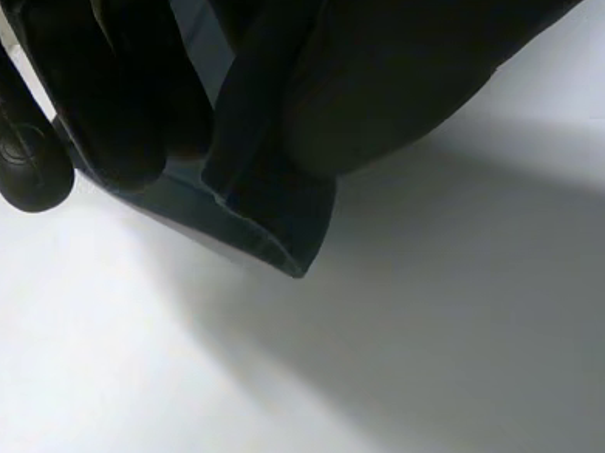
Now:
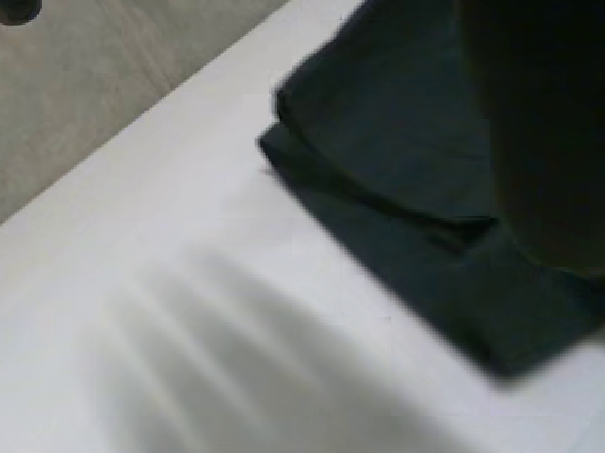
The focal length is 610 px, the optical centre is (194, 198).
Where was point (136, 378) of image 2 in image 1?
[88, 188]
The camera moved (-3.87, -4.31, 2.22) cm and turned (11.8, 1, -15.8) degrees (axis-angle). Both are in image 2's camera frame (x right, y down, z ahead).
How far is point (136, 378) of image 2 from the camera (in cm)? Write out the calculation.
In image 1: (88, 188)
Lens distortion: small
Without the rotation = (88, 188) rotated by (-11.8, -1, 15.8) degrees = (65, 283)
Disparity in y = 283 - 378 = -95 px
Pixels from centre = 283 - 198 = 85 px
Depth = (focal length * move down - pixels from centre * move ahead) / disparity = (610 * (-4.31) - 85 * 2.22) / (-95) = (-2629.1 - 188.7) / (-95) = -2817.8 / (-95) = 29.7 cm
